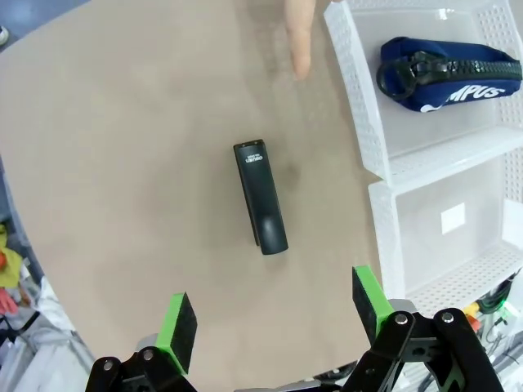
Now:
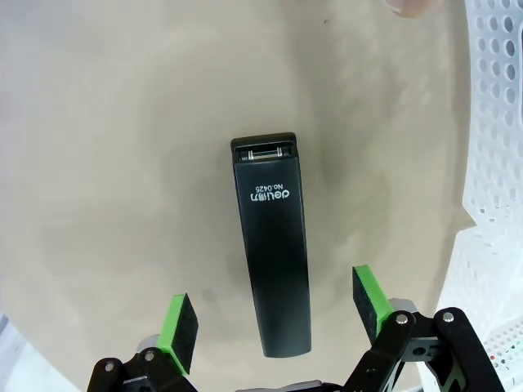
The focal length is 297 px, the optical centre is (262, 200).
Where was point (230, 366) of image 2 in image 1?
[243, 314]
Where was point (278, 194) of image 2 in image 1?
[257, 158]
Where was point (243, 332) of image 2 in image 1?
[250, 275]
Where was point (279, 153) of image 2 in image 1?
[256, 143]
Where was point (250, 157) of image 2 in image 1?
[243, 145]
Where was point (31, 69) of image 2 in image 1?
[125, 114]
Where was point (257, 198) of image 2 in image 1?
[248, 161]
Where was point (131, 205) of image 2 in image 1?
[182, 186]
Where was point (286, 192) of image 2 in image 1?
[261, 157]
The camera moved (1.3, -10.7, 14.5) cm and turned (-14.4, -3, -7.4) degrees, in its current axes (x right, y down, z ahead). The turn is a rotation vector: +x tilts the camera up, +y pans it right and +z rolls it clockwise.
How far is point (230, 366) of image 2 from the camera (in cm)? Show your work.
Match in image 1: (243, 314)
Lens distortion: too large to triangulate
Depth by eye ≈ 25.1 cm
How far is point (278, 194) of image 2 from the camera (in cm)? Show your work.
Match in image 1: (257, 158)
Lens distortion: small
Corrected for the turn = (257, 158) rotated by (14.4, 3, 7.4) degrees = (284, 78)
Parallax in y = 78 − 194 = -116 px
Pixels from centre = 78 − 200 = -122 px
Depth = (focal length × move down − pixels from centre × move ahead) / parallax = (297 × (-10.7) − (-122) × 14.5) / (-116) = (-3177.9 − (-1769)) / (-116) = -1408.9 / (-116) = 12.1 cm
